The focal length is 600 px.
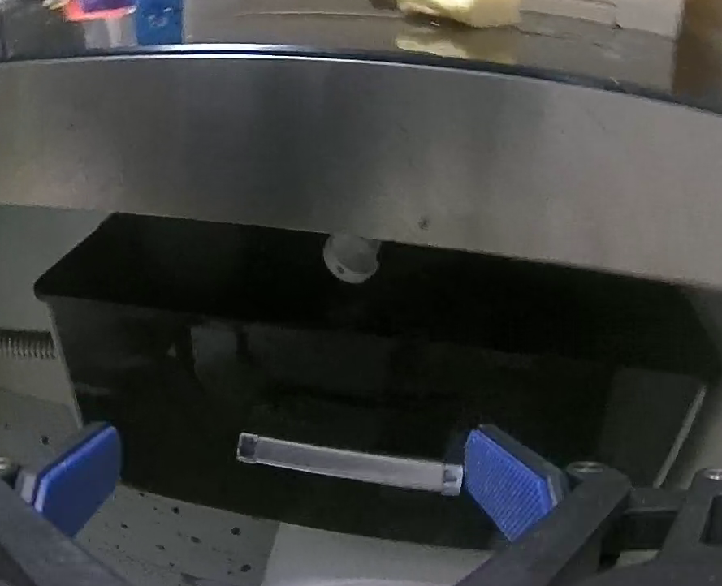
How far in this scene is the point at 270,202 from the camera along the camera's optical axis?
239 millimetres

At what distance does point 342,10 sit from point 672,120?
19.2 centimetres

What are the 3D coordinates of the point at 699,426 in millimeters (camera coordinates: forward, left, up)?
(368, -238, -91)

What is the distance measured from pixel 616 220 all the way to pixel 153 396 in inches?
12.86

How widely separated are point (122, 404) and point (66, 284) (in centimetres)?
10.0

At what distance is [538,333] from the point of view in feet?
1.201

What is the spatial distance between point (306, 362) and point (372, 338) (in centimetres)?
4.6

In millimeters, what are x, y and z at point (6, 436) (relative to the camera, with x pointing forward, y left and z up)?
(957, 645, -268)

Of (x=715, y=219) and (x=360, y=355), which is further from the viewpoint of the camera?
(x=360, y=355)

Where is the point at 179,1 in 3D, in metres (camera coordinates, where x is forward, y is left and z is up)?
(0.368, 0.120, 0.201)

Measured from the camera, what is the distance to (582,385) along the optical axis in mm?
351

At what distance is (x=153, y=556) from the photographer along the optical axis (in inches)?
33.07

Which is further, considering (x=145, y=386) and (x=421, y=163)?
(x=145, y=386)

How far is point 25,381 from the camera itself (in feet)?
3.459

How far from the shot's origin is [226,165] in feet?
0.766

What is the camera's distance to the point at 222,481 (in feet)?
1.447

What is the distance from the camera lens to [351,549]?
1.651ft

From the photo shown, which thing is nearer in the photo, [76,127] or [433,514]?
[76,127]

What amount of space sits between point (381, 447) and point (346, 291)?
107 millimetres

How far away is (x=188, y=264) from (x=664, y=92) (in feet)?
1.054

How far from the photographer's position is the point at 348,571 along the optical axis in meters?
0.487
